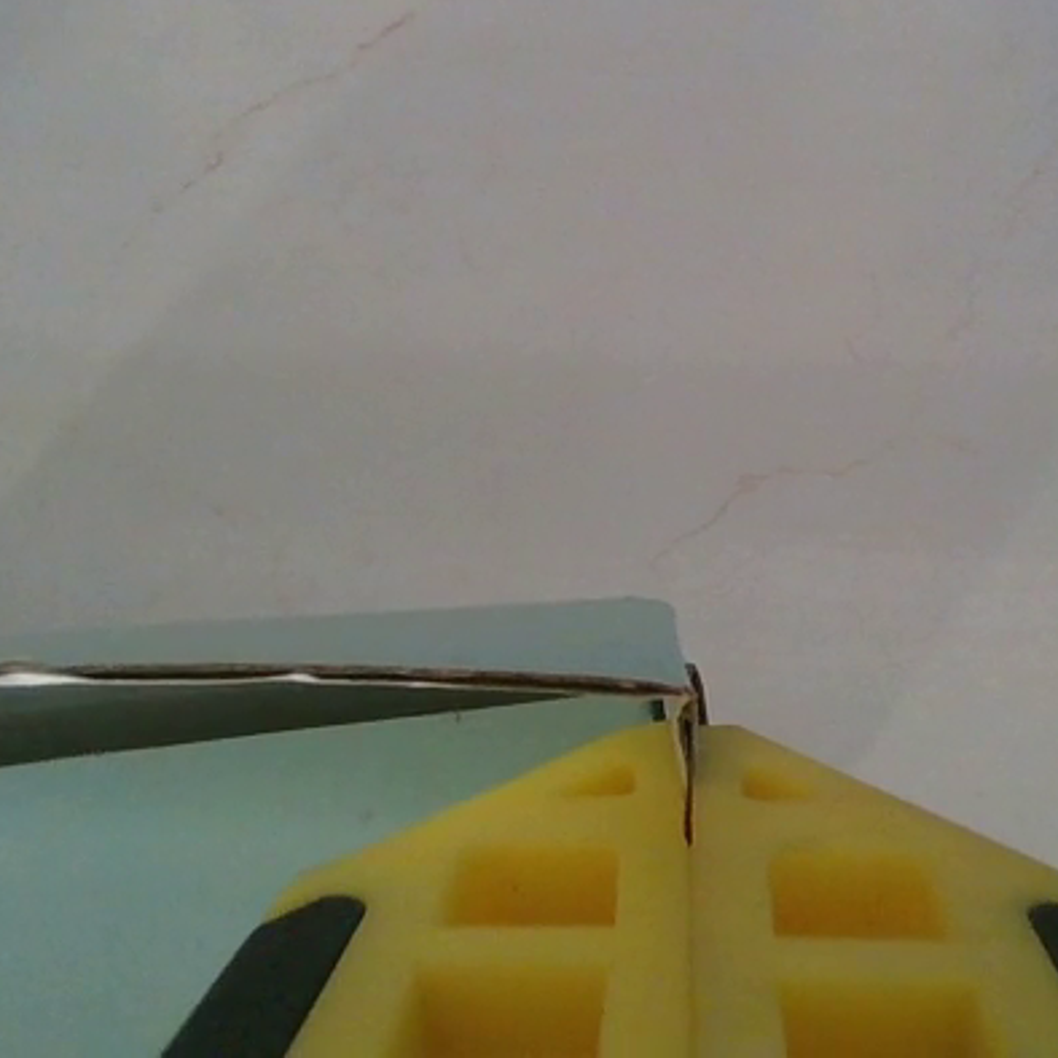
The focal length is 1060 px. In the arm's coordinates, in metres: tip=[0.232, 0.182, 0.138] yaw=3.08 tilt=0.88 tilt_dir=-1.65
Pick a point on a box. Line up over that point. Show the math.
Box: pixel (124, 831)
Where the gripper would land: (672, 836)
Gap right in the picture ≈ -0.111 m
Gap up in the picture ≈ -0.001 m
Picture right, in the arm's axes = (cos(yaw), sin(yaw)) = (cos(3.08), sin(3.08)) = (-0.998, 0.062)
Picture up, in the arm's axes = (-sin(yaw), cos(yaw)) = (-0.062, -0.998)
Move = gap right * picture right + gap up * picture up = -0.111 * (-0.998, 0.062) + (-0.001) * (-0.062, -0.998) = (0.111, -0.006) m
New position = tip + move = (0.232, 0.182) + (0.111, -0.006) = (0.343, 0.176) m
Length of the move = sqrt(0.111^2 + (-0.006)^2) = 0.111 m
Lined up to begin with (within 0.02 m)? 0.111 >= 0.02, so no
